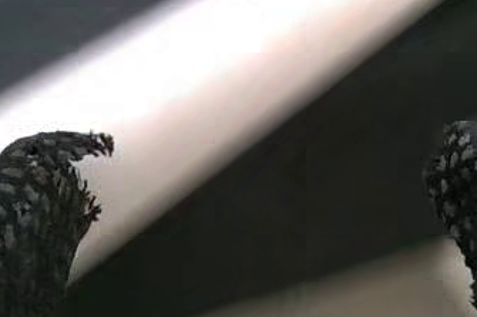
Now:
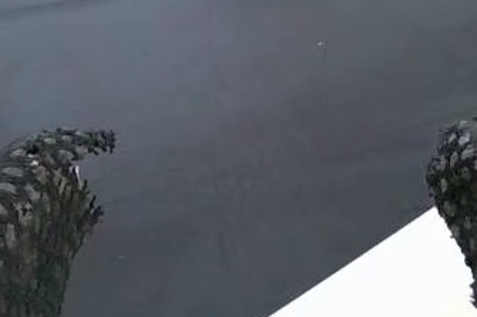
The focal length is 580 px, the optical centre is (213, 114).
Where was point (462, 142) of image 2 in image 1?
on the gripper
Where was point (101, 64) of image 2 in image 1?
out of view
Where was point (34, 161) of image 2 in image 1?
on the gripper
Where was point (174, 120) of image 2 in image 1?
out of view
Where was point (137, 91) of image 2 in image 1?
out of view
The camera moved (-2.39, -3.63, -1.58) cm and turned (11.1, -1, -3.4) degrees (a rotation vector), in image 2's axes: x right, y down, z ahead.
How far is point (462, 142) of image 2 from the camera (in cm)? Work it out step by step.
In image 1: it moves with the camera, so can't triangulate
Estimated depth ~ 9.3 cm
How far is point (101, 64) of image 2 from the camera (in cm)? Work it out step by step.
In image 1: out of view, so can't triangulate
Estimated depth ~ 33.1 cm
